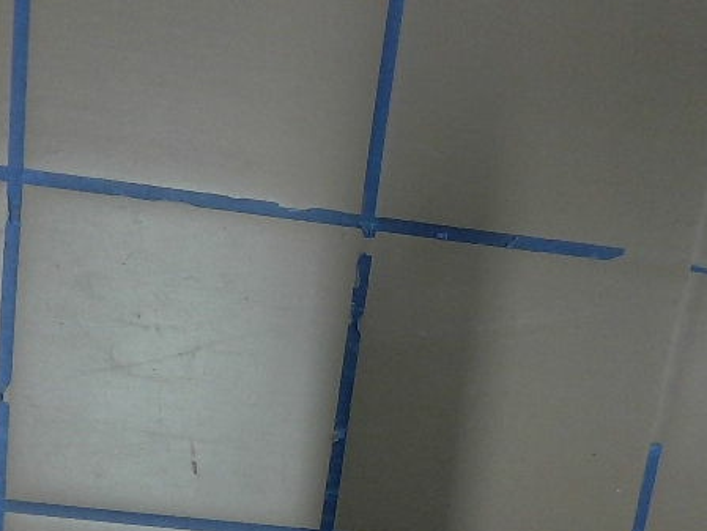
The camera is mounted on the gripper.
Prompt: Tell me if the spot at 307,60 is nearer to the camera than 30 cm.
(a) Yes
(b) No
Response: b

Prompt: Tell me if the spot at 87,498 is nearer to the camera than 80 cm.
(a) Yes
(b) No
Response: a

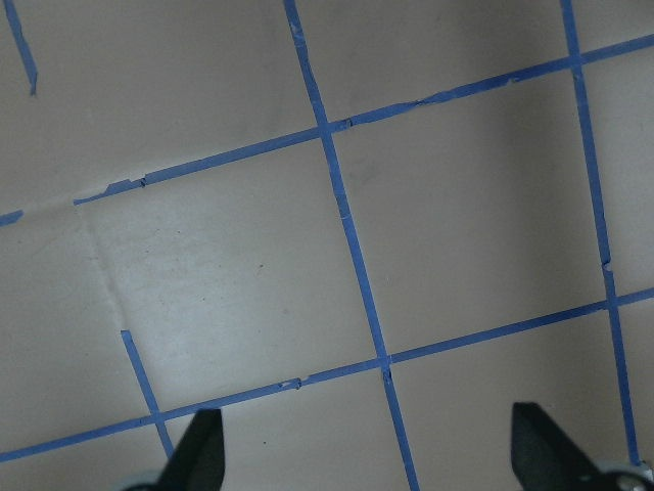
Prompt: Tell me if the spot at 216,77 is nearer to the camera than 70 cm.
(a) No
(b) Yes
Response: b

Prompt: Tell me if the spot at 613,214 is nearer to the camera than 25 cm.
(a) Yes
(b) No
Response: b

